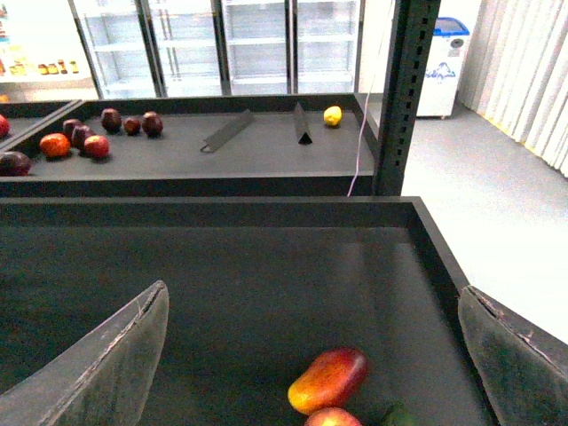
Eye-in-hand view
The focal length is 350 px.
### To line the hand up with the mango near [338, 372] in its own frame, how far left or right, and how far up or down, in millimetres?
Right 63 millimetres, down 339 millimetres.

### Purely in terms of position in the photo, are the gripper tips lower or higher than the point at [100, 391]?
Higher.

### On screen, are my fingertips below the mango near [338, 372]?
No.

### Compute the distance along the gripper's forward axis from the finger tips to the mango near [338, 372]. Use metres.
0.223 metres.

